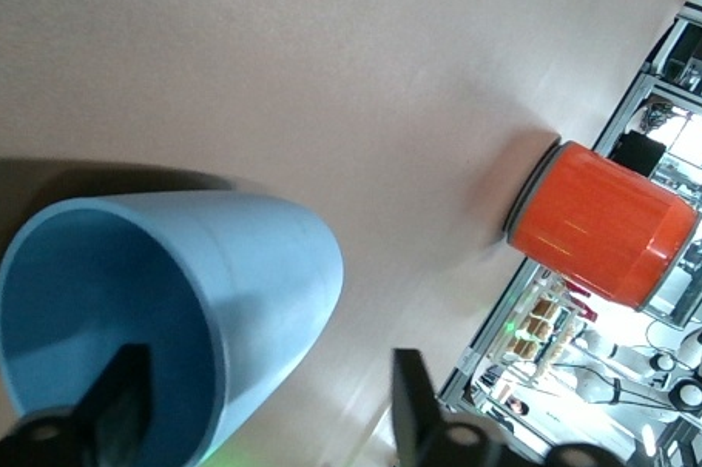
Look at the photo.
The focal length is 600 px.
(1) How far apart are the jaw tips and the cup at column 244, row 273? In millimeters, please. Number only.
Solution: 37
